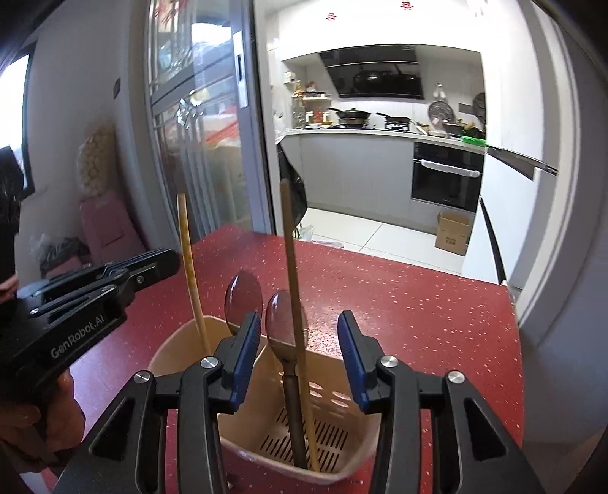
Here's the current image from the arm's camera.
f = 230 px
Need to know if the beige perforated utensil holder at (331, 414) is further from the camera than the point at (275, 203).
nope
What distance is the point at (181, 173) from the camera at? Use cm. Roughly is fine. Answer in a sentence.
The camera is separated from the point at (181, 173) by 89 cm.
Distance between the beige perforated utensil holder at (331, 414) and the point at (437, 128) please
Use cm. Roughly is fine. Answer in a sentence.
The distance from the beige perforated utensil holder at (331, 414) to the point at (437, 128) is 231 cm.
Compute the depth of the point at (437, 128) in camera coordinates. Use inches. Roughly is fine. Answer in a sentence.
Measured from the camera, the point at (437, 128) is 63 in away.
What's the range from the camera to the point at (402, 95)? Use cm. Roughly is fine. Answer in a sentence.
The depth of the point at (402, 95) is 164 cm.
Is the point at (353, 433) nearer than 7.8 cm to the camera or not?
nope
